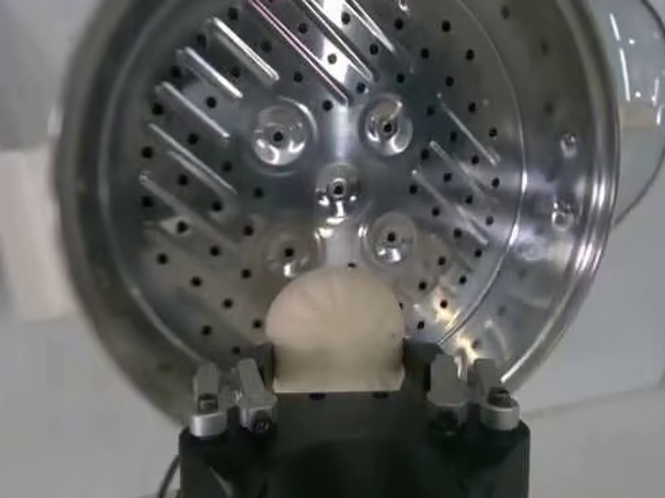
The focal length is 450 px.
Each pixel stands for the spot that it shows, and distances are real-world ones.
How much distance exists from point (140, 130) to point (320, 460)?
0.202 m

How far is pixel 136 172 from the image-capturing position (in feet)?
0.832

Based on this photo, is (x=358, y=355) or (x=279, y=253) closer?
(x=358, y=355)

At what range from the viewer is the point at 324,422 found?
0.153 metres

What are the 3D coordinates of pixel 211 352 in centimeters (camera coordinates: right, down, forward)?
(-7.8, 6.7, 28.5)

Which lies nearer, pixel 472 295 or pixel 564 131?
pixel 564 131

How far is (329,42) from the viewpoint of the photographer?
0.272 metres

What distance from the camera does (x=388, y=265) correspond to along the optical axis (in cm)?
31.3

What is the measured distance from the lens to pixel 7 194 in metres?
0.198

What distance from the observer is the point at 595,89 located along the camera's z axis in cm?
25.2

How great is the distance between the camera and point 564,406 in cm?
60.5

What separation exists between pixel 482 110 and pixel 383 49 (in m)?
0.084

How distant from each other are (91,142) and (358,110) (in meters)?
0.156

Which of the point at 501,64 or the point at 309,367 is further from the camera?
the point at 501,64

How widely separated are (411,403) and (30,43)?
0.392m

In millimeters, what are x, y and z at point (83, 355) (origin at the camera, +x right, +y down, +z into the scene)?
(-235, 100, 414)

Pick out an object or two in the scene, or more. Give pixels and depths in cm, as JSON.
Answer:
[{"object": "perforated tray", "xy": [340, 176], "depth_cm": 29.1}, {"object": "baozi", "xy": [333, 329], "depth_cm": 22.6}]

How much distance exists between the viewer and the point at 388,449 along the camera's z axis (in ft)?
0.455
